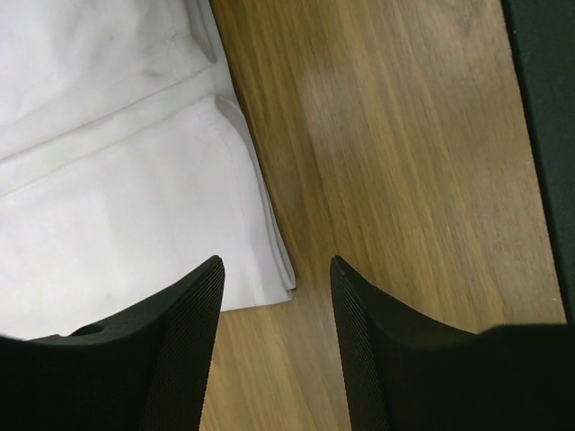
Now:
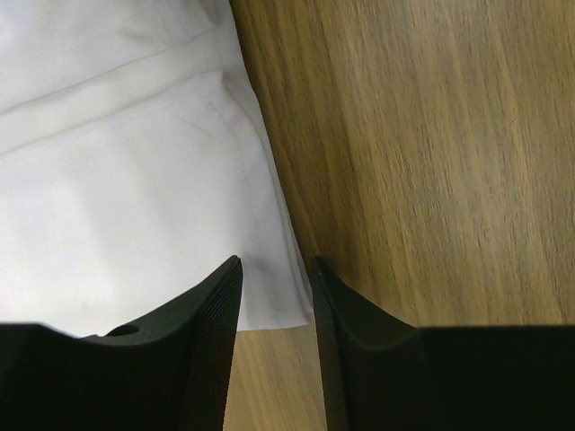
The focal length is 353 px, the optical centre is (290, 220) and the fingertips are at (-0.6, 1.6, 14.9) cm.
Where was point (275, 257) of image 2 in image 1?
[260, 248]
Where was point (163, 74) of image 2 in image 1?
[173, 102]
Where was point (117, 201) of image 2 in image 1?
[134, 207]
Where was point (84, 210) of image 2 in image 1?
[108, 216]
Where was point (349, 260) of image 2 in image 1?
[320, 251]
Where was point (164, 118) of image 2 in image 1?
[173, 136]
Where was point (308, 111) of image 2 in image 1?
[283, 132]
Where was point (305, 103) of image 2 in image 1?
[280, 126]
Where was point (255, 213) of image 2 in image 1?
[242, 211]
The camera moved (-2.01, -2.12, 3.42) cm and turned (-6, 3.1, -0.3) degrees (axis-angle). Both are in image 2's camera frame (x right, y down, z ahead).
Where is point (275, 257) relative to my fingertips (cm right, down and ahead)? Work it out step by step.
Same point in image 1: (260, 248)
Lens distortion: small
Corrected for the turn = (260, 248) rotated by (6, -3.1, 0.3) degrees = (241, 211)
Parallax in y = 211 − 257 = -46 px
Pixels from centre = 211 − 220 = -9 px
Depth = (focal length × move down − pixels from centre × move ahead) / parallax = (353 × (-2.12) − (-9) × 3.42) / (-46) = (-748.36 − (-30.78)) / (-46) = -717.58 / (-46) = 15.6 cm
Right of the camera = (x − centre x) × depth / focal length = (275 − 290) × 15.6 / 353 = -0.7 cm
Down from the camera = (y − centre y) × depth / focal length = (257 − 220) × 15.6 / 353 = 1.6 cm
From the fingertips = (right, down, depth) − fingertips = (-0.7, 1.6, 15.6) − (-0.6, 1.6, 14.9) = (-0.1, 0.0, 0.7) cm
Is that point where the fingertips would close? yes
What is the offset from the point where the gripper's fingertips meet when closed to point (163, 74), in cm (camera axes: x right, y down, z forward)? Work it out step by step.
Same point in image 1: (173, 102)
Lens distortion: small, but the shift is too small to rely on once the turn is undone
Depth ≈ 14.9 cm
Right of the camera = (x − centre x) × depth / focal length = (163 − 290) × 14.9 / 353 = -5.4 cm
Down from the camera = (y − centre y) × depth / focal length = (74 − 220) × 14.9 / 353 = -6.2 cm
From the fingertips = (right, down, depth) − fingertips = (-5.4, -6.2, 14.9) − (-0.6, 1.6, 14.9) = (-4.8, -7.8, 0.0) cm
Is that point where the fingertips would close? no
